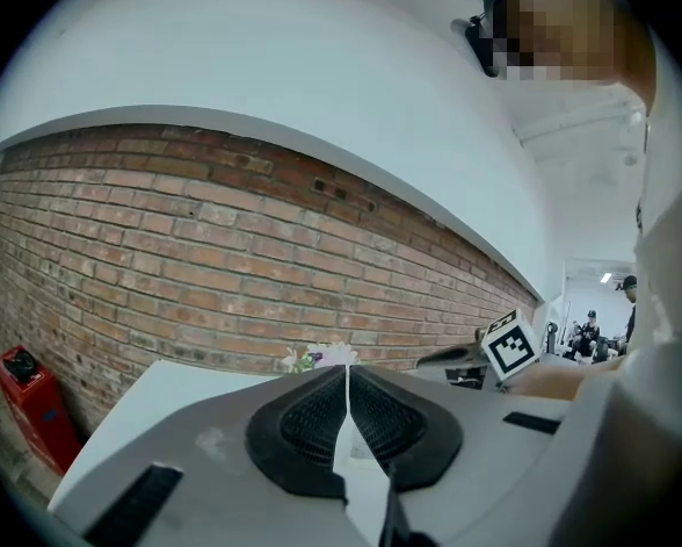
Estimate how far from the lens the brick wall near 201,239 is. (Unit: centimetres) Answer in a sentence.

The depth is 40.7 centimetres.

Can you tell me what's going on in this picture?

A fisheye view from a gripper shows its closed grey and black jaws in front of a white surface with some flowers by a brick wall, with people in the background on the right.

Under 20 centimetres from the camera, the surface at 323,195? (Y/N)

N

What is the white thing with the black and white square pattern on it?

A fiducial marker

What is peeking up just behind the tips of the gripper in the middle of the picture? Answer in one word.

Flowers

